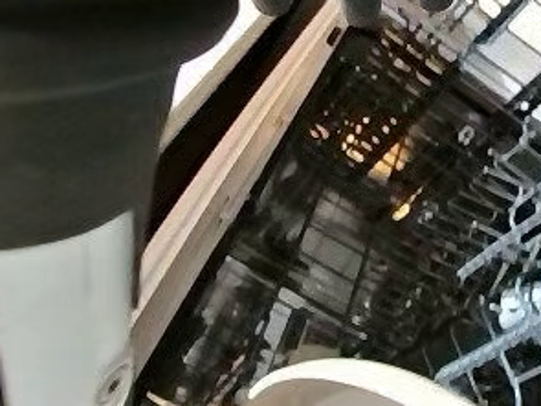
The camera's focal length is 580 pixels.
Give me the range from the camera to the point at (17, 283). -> 2.8 in
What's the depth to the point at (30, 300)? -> 2.9 in
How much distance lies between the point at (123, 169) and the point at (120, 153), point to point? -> 0.1 in
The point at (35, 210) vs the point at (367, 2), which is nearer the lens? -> the point at (35, 210)
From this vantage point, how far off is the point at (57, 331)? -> 3.1 in
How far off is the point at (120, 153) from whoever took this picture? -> 2.7 in
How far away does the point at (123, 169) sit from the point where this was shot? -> 2.7 in
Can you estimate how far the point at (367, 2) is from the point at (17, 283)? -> 5.7 in
